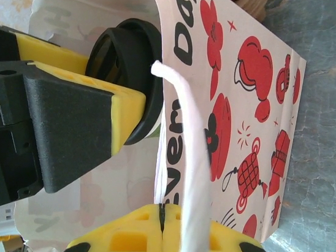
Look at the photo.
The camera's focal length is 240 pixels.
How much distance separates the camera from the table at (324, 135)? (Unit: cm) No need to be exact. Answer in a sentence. It's roughly 27 centimeters from the lens.
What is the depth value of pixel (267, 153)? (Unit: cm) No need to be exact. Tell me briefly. About 23 centimeters from the camera.
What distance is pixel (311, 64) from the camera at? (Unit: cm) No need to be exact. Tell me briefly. 29 centimeters.
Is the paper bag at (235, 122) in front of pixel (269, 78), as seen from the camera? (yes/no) Yes.
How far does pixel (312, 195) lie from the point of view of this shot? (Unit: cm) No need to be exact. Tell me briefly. Somewhere near 28 centimeters.
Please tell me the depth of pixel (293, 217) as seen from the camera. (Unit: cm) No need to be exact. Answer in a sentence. It's about 29 centimeters away.
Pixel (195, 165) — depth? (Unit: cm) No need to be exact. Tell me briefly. Maybe 7 centimeters.
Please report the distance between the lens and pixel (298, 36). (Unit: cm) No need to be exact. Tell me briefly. About 30 centimeters from the camera.
